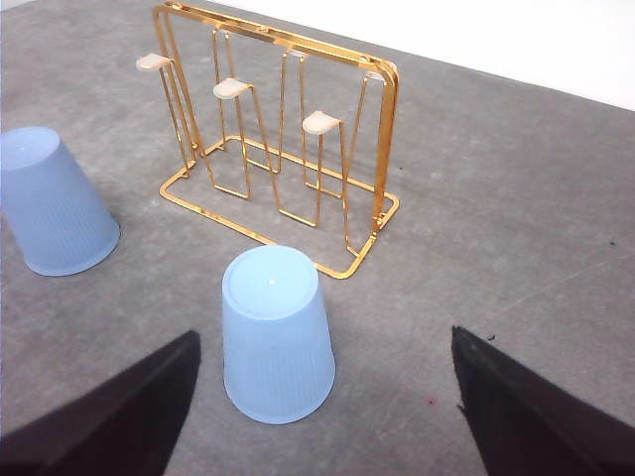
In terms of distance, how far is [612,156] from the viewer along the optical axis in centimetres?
53.4

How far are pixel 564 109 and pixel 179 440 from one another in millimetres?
599

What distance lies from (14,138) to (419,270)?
1.149 feet

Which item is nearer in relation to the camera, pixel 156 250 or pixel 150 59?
pixel 150 59

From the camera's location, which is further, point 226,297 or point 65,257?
point 65,257

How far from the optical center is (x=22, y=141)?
352mm

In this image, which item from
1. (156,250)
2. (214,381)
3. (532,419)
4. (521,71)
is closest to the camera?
(532,419)

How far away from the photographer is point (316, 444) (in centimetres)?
30.2

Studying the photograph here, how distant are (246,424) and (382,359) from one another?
110 millimetres

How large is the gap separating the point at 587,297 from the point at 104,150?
52.4 centimetres

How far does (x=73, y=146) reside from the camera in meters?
0.527

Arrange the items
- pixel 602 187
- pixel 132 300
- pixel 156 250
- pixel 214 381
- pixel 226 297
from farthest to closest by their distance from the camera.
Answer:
pixel 602 187 → pixel 156 250 → pixel 132 300 → pixel 214 381 → pixel 226 297

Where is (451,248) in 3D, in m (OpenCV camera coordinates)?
(0.119, 0.011, 0.426)

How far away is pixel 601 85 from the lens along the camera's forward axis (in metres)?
0.607

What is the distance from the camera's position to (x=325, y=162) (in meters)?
0.517

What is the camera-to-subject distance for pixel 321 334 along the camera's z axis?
0.289 meters

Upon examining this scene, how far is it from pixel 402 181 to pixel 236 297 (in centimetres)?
29.1

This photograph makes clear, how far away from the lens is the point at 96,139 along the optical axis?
537 millimetres

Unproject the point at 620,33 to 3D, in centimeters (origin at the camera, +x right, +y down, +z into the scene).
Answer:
(36.7, -25.4, 55.8)

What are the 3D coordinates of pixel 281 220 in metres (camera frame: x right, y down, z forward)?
(-0.045, -0.016, 0.448)

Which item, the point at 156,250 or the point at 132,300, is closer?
the point at 132,300

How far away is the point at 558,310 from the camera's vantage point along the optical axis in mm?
380

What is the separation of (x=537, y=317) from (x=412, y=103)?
34.5cm
